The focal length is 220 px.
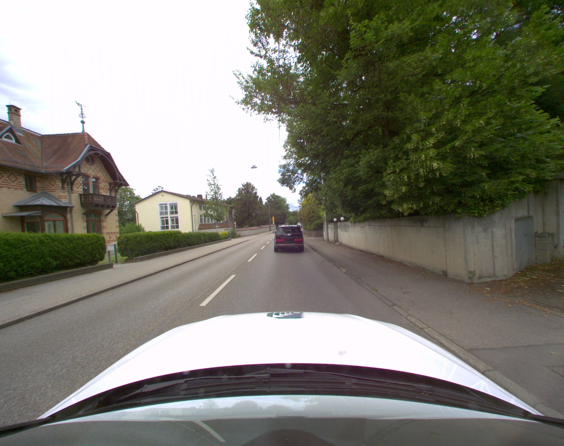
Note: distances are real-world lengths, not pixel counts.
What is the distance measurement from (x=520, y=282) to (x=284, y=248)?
32.3 feet

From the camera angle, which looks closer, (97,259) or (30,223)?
(97,259)

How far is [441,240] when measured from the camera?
5.67 m

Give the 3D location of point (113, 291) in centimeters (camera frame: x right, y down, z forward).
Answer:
(-499, 201, 665)

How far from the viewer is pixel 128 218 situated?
68.6 meters

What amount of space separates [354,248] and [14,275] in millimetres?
13870

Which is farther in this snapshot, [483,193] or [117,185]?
[117,185]

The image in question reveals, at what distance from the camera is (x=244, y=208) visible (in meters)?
59.8

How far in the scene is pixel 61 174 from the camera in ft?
58.0

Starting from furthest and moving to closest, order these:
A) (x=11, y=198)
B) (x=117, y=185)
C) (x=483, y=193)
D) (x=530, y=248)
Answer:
(x=117, y=185) → (x=11, y=198) → (x=530, y=248) → (x=483, y=193)

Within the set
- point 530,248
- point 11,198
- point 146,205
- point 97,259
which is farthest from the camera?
point 146,205

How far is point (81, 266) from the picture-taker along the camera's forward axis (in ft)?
32.6

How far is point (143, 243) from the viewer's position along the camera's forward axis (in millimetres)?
13637

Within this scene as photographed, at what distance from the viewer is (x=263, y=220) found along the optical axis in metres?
62.6

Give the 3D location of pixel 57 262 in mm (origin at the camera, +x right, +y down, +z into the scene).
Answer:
(-8558, 1482, 8558)

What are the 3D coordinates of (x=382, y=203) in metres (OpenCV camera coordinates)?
(2.64, -0.50, 5.90)

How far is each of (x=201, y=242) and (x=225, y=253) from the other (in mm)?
8901

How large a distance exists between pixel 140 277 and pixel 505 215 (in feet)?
36.3

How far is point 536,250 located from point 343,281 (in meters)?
5.09

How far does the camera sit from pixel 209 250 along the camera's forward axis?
18722mm

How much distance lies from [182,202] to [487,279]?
1928 inches

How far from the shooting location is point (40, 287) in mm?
7341

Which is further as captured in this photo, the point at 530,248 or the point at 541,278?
the point at 530,248
